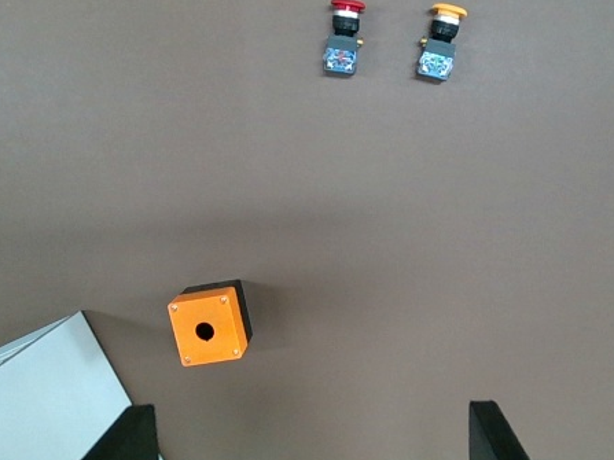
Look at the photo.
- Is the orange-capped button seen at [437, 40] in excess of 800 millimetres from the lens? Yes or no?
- No.
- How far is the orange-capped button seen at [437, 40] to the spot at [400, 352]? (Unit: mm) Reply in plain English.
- Taking depth into account, the orange-capped button seen at [437, 40] and the spot at [400, 352] are 373 millimetres apart.
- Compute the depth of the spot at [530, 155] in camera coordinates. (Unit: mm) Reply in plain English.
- The distance from the camera to the spot at [530, 155] is 594 millimetres.
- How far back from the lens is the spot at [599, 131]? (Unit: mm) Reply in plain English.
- The range from the camera to the spot at [599, 131] is 579 millimetres.
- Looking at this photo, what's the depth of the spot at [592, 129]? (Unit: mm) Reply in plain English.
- The z-distance from the camera to the spot at [592, 129] is 580 millimetres.
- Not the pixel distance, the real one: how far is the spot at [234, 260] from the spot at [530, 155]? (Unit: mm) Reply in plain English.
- In the real scene, the spot at [234, 260] and the spot at [530, 155] are separated by 374 millimetres, point to point.
